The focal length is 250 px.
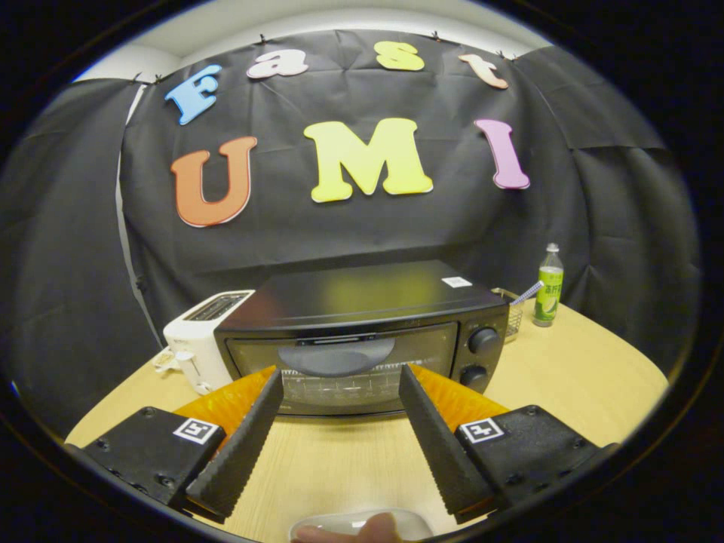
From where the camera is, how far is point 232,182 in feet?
1.974

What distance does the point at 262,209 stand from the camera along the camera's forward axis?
2.017 feet

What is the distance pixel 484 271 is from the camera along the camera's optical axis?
68.8cm

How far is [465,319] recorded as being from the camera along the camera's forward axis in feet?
0.728

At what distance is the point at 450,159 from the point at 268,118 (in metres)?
0.588

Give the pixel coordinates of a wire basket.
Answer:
(513, 313)

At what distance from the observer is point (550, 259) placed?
1.357 ft

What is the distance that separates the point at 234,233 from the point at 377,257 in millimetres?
401

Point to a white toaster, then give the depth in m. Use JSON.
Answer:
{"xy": [200, 340], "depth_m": 0.270}

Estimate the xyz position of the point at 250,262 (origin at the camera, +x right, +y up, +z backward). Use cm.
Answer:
(-29.9, 3.2, -62.1)

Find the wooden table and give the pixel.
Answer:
[578, 377]

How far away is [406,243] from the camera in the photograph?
2.098ft

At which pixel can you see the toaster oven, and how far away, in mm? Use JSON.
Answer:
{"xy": [367, 332], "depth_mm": 222}

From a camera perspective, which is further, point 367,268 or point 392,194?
point 392,194

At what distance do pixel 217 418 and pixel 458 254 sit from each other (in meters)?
0.692

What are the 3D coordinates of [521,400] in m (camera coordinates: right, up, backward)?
(0.240, -0.209, -0.256)

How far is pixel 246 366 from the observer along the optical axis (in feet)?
0.756

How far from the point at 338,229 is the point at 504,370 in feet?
1.730

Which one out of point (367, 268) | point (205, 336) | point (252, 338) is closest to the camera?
point (252, 338)

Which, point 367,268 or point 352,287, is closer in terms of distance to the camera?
point 352,287

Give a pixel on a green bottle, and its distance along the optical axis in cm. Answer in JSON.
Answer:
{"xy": [550, 286], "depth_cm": 41.0}

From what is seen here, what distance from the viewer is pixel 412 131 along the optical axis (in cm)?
64.3
